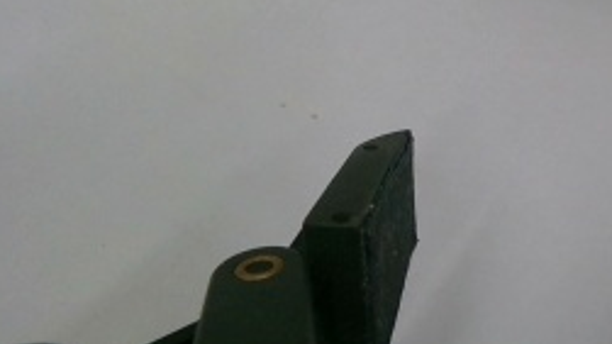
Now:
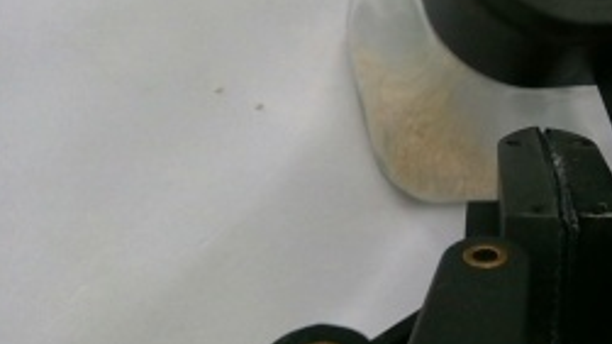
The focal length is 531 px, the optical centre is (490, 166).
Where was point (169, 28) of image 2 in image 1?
[244, 58]
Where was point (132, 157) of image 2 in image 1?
[220, 156]
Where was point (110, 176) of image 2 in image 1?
[205, 171]
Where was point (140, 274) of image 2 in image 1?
[228, 243]
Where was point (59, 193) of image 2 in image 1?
[169, 184]
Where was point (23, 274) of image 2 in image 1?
[146, 243]
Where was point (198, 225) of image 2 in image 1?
[271, 207]
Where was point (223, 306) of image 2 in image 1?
hidden
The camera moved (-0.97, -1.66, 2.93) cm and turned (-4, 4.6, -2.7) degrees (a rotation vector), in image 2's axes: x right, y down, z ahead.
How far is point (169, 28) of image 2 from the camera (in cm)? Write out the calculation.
Match in image 1: (244, 58)
Lens distortion: small
Without the rotation = (244, 58) rotated by (4, -4.6, 2.7) degrees = (192, 0)
Disparity in y = 0 - 28 = -28 px
Pixels from centre = 0 - 166 = -166 px
Depth = (focal length * move down - pixels from centre * move ahead) / disparity = (531 * (-1.66) - (-166) * 2.93) / (-28) = (-881.46 - (-486.38)) / (-28) = -395.08 / (-28) = 14.1 cm
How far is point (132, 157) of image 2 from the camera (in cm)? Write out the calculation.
Match in image 1: (220, 156)
Lens distortion: small
Without the rotation = (220, 156) rotated by (4, -4.6, 2.7) degrees = (164, 103)
Disparity in y = 103 - 157 = -54 px
Pixels from centre = 103 - 166 = -63 px
Depth = (focal length * move down - pixels from centre * move ahead) / disparity = (531 * (-1.66) - (-63) * 2.93) / (-54) = (-881.46 - (-184.59)) / (-54) = -696.87 / (-54) = 12.9 cm
